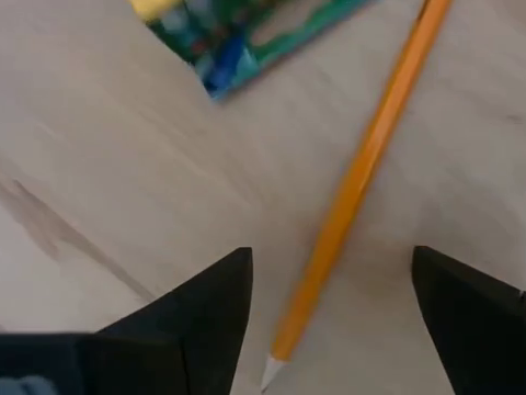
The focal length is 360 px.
### Question for the scene: gripper goes 2 inches ahead in its facing direction — is the orange pencil still beyond it?
A) No B) Yes
A

### Operator check: the orange pencil left or right of TCP?
A) left B) right
B

